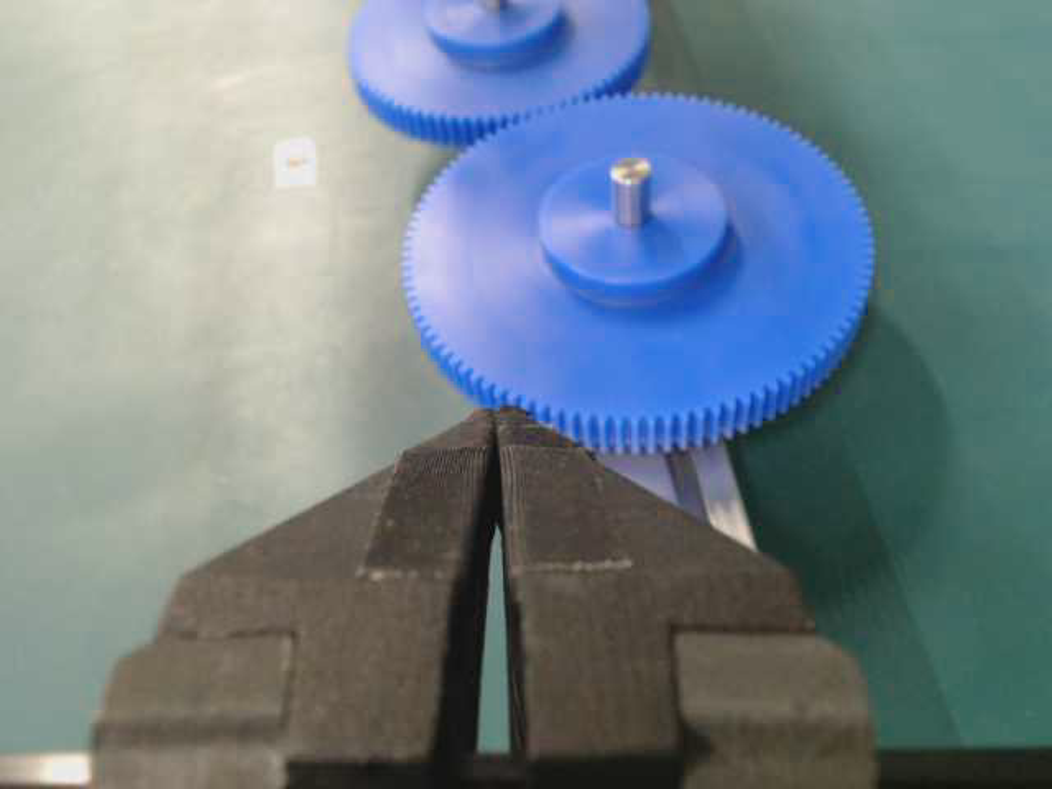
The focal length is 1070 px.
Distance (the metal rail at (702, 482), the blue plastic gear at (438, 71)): 0.202 m
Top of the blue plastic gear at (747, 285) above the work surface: 0.063 m
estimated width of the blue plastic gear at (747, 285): 0.150 m
